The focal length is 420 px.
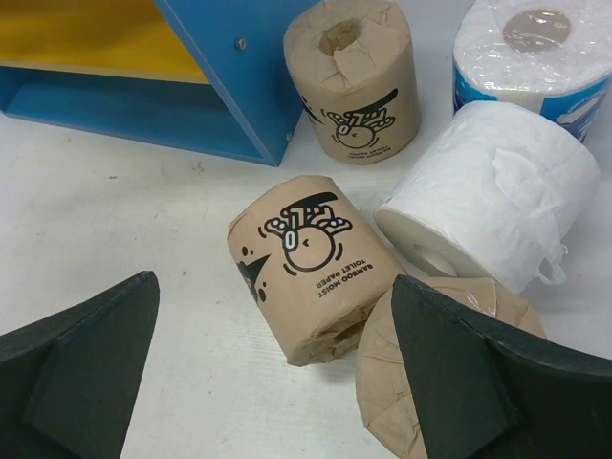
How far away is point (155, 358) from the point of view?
397 mm

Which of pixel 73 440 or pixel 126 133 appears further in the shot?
pixel 126 133

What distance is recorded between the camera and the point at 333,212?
300 millimetres

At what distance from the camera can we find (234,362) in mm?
373

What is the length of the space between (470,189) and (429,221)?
0.103 ft

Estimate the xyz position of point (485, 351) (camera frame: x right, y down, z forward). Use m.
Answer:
(0.035, 0.024, 0.084)

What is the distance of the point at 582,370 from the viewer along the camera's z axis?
0.06 meters

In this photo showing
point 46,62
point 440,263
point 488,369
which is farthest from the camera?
point 46,62

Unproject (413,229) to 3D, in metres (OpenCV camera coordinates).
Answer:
(0.070, 0.000, 0.277)

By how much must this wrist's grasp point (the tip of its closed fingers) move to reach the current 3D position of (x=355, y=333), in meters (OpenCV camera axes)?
(0.047, 0.057, 0.156)

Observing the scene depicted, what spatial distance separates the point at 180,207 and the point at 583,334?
38.7 cm

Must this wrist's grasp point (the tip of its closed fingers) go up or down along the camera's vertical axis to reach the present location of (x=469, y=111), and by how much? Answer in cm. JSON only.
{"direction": "up", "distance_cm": 9.9}

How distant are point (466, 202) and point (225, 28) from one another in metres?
0.22

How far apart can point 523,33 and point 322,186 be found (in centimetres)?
17.0

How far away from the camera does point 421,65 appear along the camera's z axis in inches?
17.28

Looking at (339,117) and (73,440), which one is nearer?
(73,440)

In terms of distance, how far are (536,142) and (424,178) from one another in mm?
69

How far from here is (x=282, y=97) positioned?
413 mm

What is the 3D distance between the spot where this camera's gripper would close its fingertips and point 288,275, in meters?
0.13

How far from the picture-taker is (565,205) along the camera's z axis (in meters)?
0.26

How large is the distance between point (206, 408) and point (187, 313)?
92mm

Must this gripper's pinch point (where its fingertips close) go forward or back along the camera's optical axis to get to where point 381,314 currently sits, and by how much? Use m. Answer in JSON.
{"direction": "forward", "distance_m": 0.093}

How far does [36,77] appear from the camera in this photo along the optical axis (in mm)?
634

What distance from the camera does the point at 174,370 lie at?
38.6cm

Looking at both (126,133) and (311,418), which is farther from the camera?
(126,133)

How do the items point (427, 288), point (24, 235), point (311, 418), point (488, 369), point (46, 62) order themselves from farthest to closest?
point (24, 235)
point (46, 62)
point (311, 418)
point (427, 288)
point (488, 369)

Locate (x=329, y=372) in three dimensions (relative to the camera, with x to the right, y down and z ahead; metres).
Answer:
(0.019, 0.119, 0.346)
